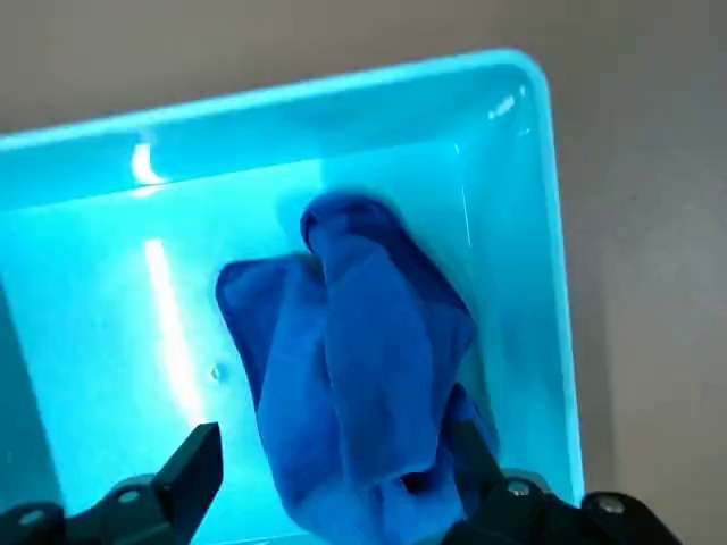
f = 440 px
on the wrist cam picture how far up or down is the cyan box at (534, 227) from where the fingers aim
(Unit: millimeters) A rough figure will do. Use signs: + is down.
-71
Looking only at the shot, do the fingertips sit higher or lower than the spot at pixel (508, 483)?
higher
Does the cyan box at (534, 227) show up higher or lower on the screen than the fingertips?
higher
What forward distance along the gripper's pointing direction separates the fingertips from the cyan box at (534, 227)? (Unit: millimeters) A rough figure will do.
9
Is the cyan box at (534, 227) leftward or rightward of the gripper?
right
